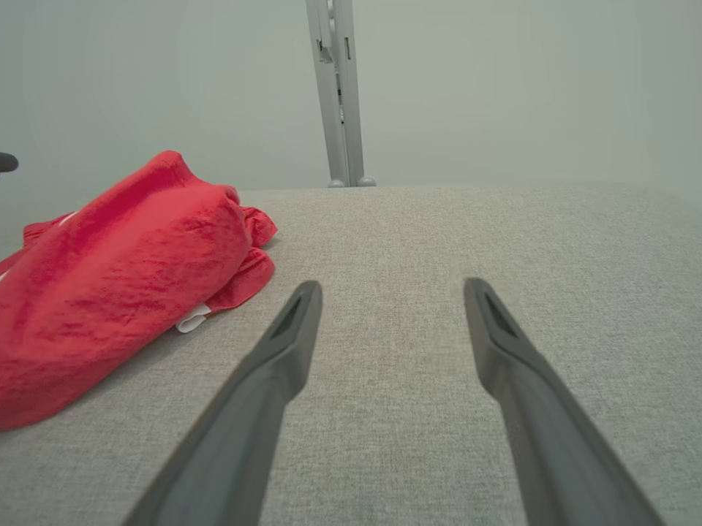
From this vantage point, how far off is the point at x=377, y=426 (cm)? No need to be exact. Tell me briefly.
18 centimeters from the camera.

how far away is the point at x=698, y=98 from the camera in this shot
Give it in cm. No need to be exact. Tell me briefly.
About 61 centimeters.

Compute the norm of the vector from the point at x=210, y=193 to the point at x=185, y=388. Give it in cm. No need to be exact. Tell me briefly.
Approximately 12 centimeters.

